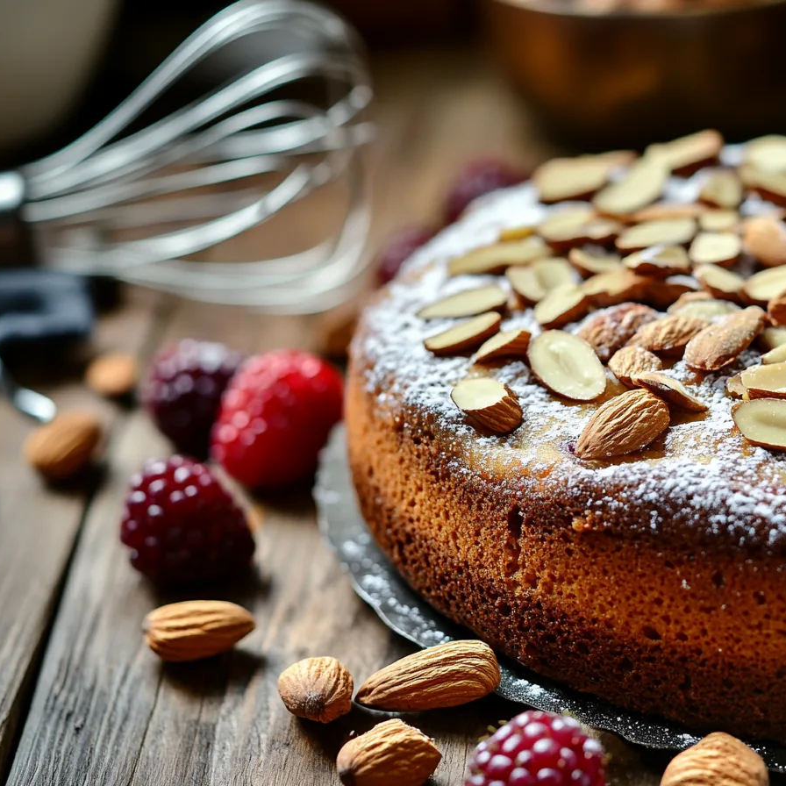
<question>How far into the scene is the whole almond at pixel <433, 679>, counting from the camera?
1) 0.27 metres 2) 0.38 metres</question>
<answer>1</answer>
<question>How far into the scene is the red raspberry at pixel <276, 418>, counting from the camera?
1) 0.13 metres 2) 0.52 metres 3) 0.20 metres 4) 0.32 metres</question>
<answer>4</answer>
<question>How far into the scene is the dark raspberry at pixel <185, 525>, counting from the camera?
1) 0.18 metres 2) 0.30 metres</question>
<answer>2</answer>
